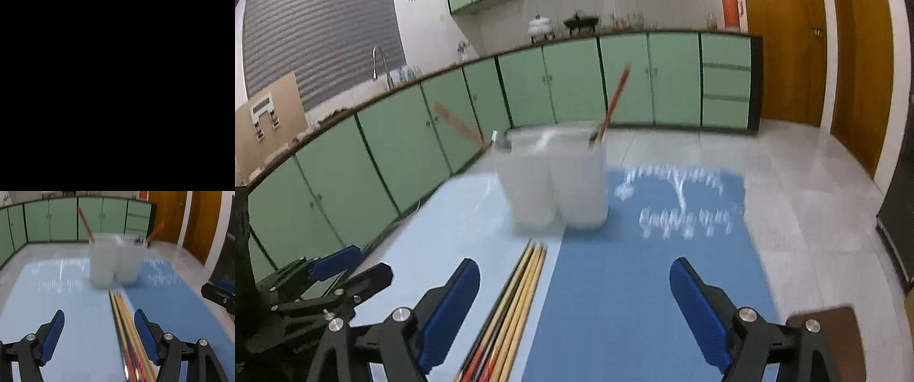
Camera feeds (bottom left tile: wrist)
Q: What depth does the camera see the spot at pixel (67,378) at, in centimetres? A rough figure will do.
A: 15 cm
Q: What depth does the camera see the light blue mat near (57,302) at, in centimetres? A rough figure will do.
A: 28 cm
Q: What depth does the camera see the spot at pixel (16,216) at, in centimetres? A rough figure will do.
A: 125 cm
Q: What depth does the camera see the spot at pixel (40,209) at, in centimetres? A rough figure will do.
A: 143 cm
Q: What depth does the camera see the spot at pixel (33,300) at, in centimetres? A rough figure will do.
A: 27 cm
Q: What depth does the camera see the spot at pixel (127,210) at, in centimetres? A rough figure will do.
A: 165 cm
